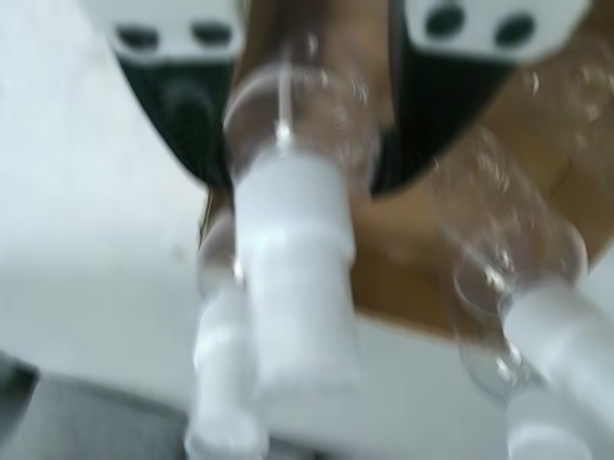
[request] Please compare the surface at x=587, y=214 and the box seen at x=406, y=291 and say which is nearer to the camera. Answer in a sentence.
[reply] The nearer one is the surface at x=587, y=214.
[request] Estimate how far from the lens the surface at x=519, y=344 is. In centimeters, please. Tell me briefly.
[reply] Roughly 11.4 cm.
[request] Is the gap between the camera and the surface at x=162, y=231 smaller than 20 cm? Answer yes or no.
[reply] No
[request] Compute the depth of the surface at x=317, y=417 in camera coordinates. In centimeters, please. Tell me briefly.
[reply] Close to 33.0 cm.
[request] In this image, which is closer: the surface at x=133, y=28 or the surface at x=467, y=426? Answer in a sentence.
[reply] It looks like the surface at x=133, y=28 is nearer.
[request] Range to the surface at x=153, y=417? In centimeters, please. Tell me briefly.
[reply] About 32.8 cm.
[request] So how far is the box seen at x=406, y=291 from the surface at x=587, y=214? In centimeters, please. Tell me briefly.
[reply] Approximately 8.7 cm.
